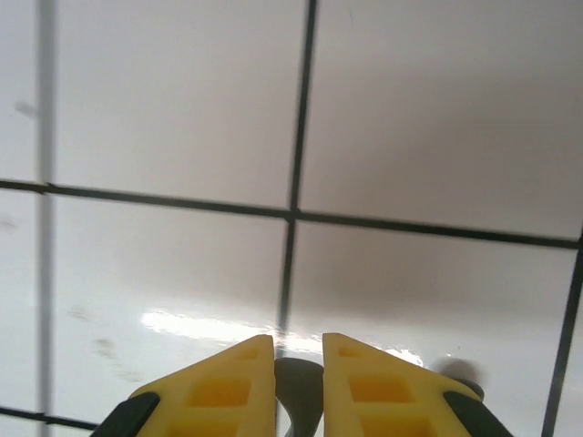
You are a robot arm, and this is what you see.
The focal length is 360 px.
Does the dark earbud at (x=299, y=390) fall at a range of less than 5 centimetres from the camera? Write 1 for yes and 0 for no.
0
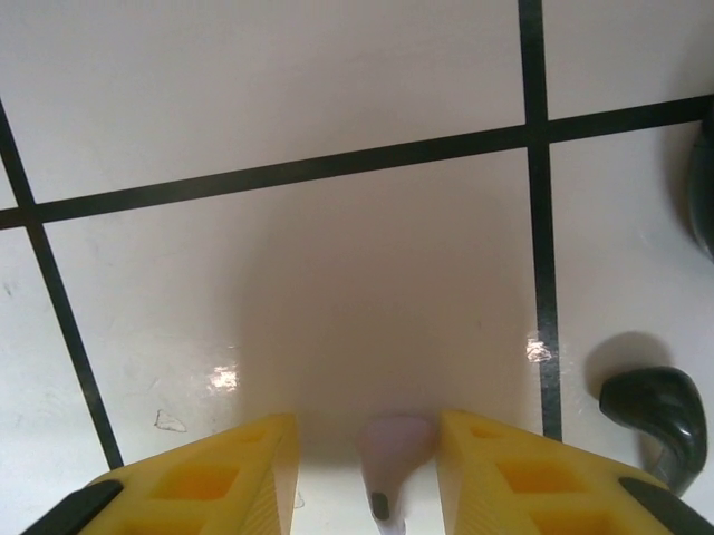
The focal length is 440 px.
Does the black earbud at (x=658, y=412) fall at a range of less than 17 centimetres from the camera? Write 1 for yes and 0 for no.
1
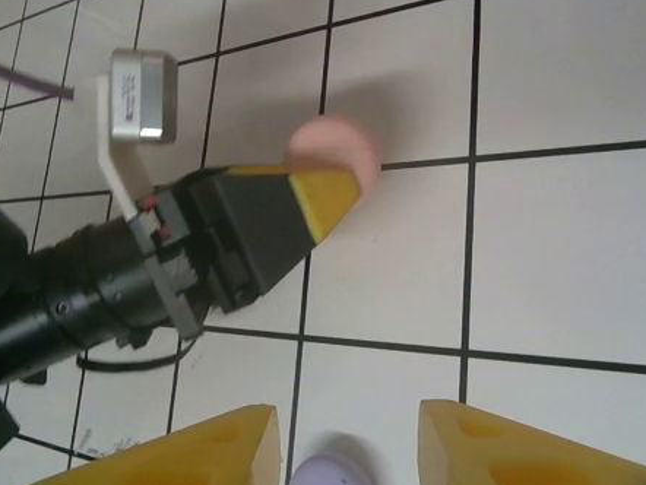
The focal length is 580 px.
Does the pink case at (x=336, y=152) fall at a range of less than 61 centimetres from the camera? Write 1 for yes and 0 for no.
1
